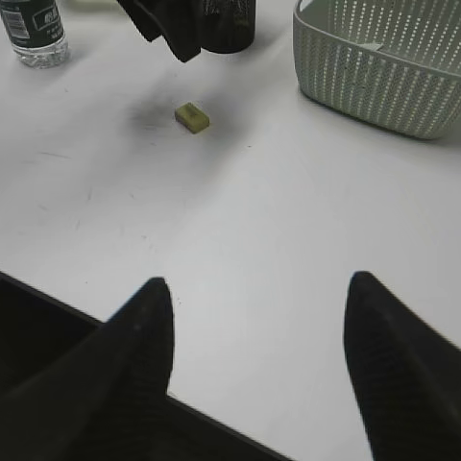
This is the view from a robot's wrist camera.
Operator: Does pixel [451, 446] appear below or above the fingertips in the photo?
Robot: below
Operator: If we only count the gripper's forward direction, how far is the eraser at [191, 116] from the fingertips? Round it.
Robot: 15 inches
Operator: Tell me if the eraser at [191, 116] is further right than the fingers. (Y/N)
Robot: N
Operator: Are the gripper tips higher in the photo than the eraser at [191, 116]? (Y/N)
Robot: N
